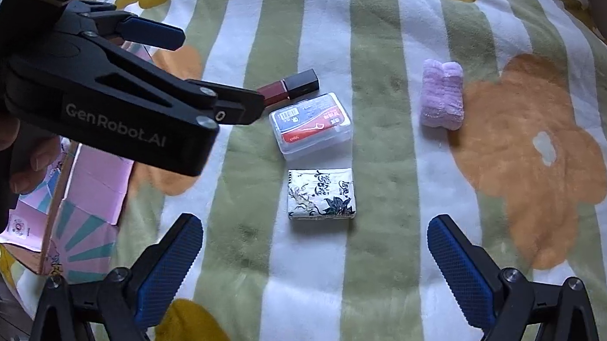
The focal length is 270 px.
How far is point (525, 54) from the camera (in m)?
0.278
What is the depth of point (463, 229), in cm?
22.4
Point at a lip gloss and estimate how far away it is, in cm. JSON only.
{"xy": [289, 87], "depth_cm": 31.2}
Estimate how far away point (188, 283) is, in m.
0.217
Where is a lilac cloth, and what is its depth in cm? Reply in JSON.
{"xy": [442, 95], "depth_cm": 26.8}
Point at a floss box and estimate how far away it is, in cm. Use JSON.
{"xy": [310, 121], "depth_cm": 27.6}
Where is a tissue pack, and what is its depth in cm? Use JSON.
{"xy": [322, 193], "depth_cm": 24.3}
